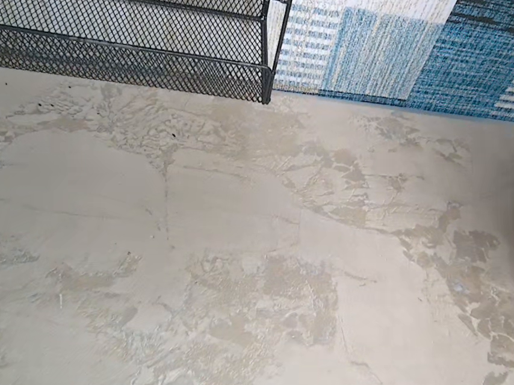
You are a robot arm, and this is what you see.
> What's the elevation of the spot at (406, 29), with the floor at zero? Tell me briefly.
Its height is 88mm.
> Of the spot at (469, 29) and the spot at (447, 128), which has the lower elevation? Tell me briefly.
The spot at (447, 128) is lower.
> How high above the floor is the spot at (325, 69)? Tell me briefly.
It's 20mm up.
